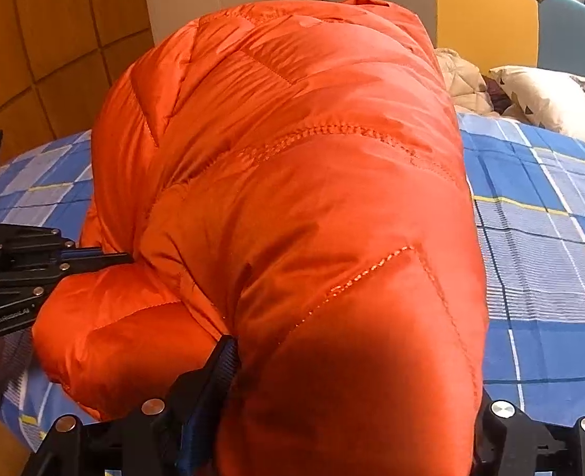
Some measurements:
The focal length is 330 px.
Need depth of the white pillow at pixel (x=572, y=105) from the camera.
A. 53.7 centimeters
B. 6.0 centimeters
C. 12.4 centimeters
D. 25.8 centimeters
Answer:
A. 53.7 centimeters
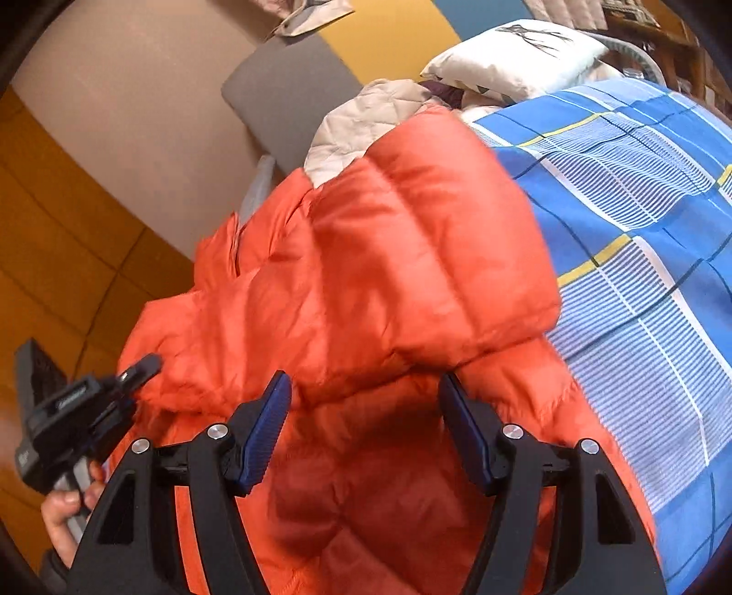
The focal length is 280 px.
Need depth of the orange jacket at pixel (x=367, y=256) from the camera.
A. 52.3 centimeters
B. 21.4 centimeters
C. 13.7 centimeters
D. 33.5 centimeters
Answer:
C. 13.7 centimeters
